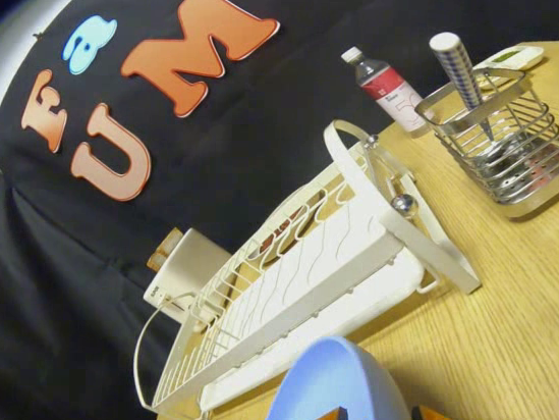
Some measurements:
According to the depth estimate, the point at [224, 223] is 97.0 centimeters from the camera.
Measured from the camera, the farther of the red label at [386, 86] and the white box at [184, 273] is the white box.
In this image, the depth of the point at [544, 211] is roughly 17.7 centimeters.
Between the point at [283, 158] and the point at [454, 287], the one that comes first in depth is the point at [454, 287].
